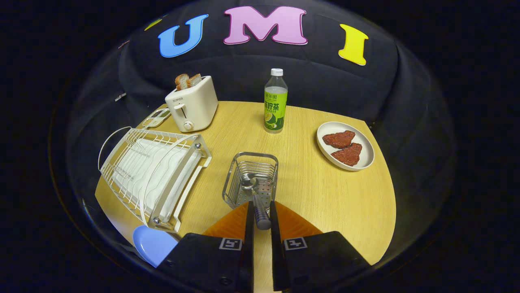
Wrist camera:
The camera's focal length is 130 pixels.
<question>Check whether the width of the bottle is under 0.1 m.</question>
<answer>yes</answer>
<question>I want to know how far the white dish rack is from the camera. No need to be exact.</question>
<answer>about 0.30 m</answer>
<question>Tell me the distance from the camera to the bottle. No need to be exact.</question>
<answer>about 0.29 m</answer>
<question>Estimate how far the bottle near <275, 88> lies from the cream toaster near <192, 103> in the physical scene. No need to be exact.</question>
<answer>about 0.23 m</answer>
